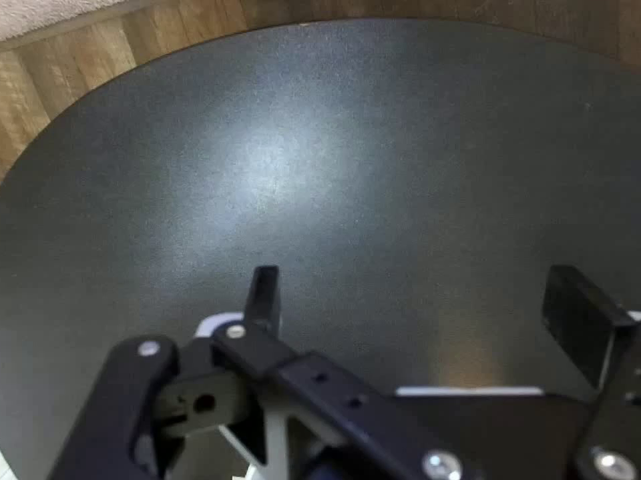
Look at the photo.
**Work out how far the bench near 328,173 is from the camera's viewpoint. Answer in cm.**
44 centimetres

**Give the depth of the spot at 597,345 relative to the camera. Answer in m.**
0.13 metres

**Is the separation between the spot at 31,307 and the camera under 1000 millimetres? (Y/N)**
Y

